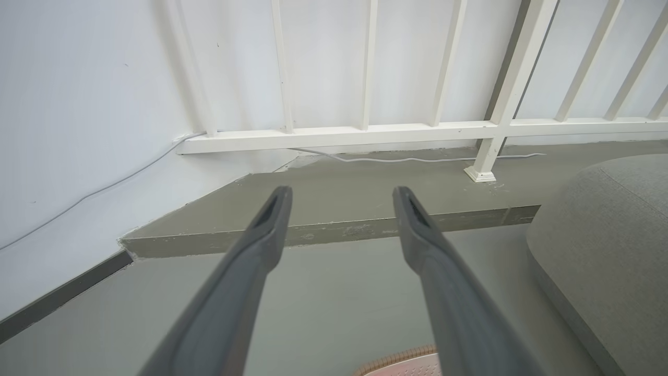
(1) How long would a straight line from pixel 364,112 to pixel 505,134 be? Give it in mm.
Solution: 410 millimeters
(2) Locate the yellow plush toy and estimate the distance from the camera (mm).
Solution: I can't see the yellow plush toy here.
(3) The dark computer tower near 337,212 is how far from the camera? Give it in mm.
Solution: I don't see the dark computer tower anywhere in the frame.
